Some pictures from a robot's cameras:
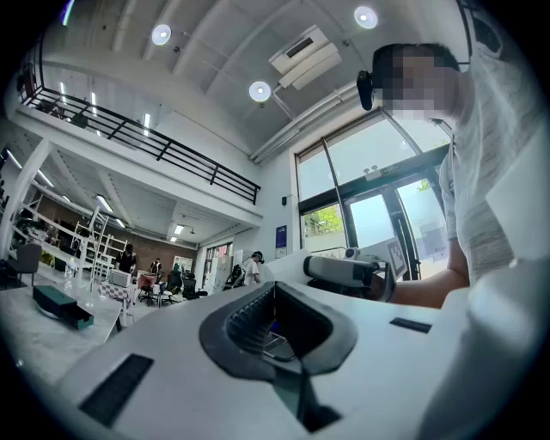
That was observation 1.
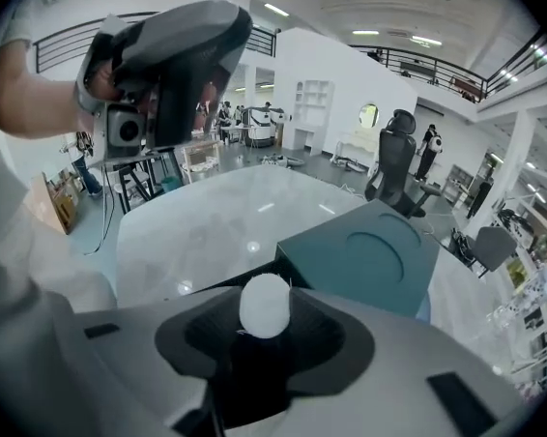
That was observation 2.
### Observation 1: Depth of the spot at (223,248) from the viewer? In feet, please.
17.0 feet.

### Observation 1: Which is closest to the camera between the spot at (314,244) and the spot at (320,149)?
The spot at (314,244).

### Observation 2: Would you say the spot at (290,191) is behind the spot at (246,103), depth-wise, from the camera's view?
No.

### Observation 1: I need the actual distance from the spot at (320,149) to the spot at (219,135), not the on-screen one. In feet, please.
10.0 feet.

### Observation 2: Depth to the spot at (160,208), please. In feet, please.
1.2 feet.

